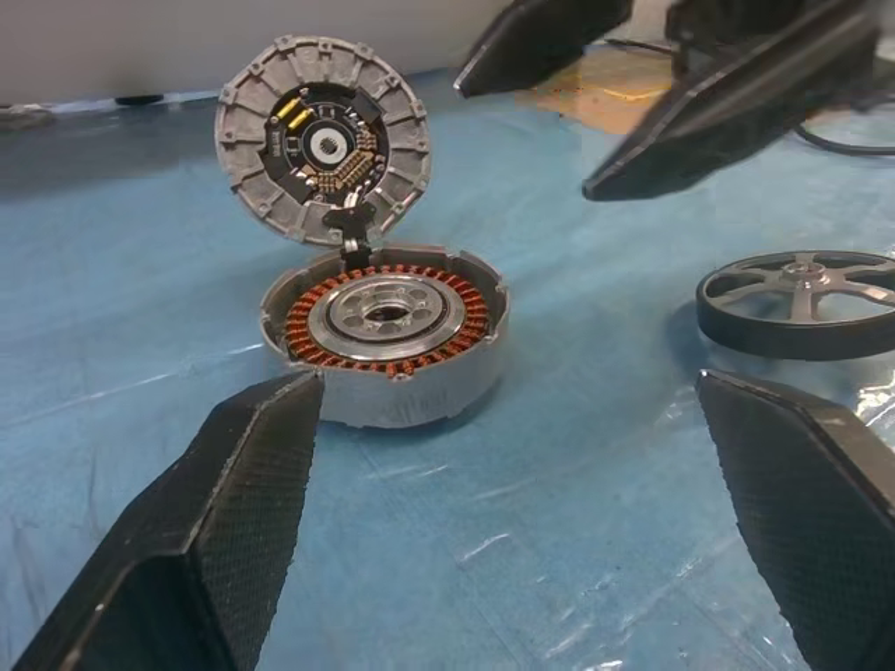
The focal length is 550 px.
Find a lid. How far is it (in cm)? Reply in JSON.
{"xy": [322, 129], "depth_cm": 23.9}
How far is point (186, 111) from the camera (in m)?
0.54
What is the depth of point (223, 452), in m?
0.07
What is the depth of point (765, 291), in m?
0.23
